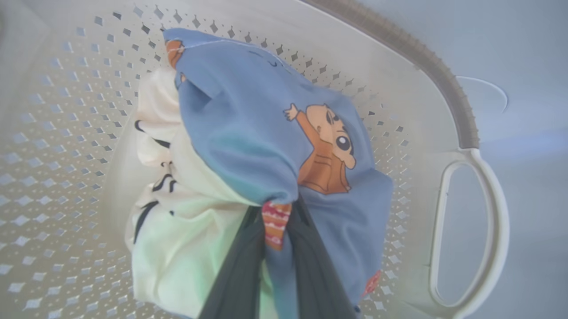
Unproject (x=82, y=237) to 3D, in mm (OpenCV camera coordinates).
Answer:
(-162, 68, 170)

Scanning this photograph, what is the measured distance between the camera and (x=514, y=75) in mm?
156

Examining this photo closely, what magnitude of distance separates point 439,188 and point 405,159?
0.113 feet

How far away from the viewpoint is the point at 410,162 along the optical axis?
17.6 centimetres

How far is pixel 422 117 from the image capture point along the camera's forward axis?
163 millimetres

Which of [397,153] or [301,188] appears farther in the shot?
[397,153]

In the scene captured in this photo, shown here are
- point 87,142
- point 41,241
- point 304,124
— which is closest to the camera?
point 304,124

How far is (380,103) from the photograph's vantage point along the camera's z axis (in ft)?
0.61

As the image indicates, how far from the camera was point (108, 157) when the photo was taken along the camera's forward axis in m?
0.20

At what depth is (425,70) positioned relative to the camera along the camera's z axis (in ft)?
0.48

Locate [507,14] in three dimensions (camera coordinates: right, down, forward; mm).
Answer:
(127, -79, 115)

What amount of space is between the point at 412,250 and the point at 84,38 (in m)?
0.28

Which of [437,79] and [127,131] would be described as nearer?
[437,79]

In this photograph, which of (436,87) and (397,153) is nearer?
(436,87)

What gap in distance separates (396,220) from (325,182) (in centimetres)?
11.8

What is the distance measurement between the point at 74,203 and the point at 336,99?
21.5 cm

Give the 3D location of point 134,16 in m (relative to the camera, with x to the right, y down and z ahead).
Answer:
(-0.104, -0.096, 0.148)

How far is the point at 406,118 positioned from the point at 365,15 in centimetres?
8.4

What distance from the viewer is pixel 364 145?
0.382ft

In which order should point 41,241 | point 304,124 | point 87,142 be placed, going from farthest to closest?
1. point 87,142
2. point 41,241
3. point 304,124

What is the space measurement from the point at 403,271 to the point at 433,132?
0.10 m

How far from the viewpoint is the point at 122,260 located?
0.617 ft

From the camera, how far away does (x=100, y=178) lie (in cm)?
19.1
